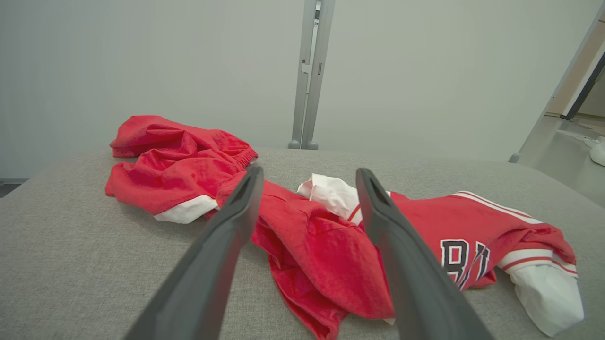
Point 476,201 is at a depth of 263 mm.
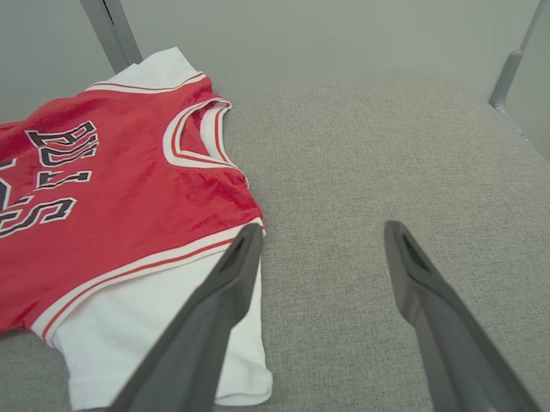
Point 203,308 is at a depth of 76 mm.
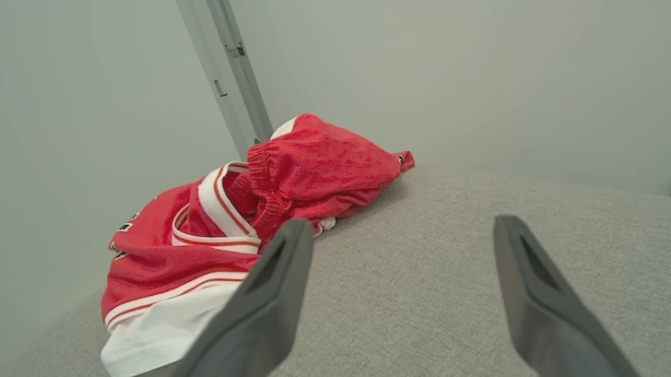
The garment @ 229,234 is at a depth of 419 mm.
